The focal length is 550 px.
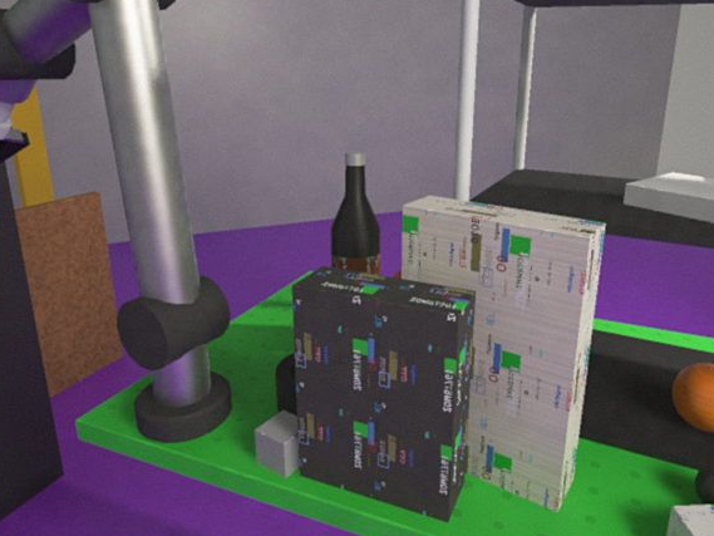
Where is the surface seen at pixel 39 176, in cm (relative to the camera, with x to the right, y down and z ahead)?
(-124.3, -36.8, 227.7)

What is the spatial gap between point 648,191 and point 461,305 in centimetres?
30.2

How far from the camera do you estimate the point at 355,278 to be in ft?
1.814

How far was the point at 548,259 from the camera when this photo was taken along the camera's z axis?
18.82 inches

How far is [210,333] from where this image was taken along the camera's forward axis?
675 millimetres

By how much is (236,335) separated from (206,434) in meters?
0.250

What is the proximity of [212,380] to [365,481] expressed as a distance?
258mm

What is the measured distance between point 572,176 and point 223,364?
591 mm

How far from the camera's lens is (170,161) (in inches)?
23.72

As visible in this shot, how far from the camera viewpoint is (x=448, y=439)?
1.690 ft

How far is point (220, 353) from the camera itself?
870 millimetres

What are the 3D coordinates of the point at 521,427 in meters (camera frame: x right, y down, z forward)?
(0.165, 0.158, 0.548)

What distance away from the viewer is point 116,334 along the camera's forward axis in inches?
89.87

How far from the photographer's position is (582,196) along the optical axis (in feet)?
2.231
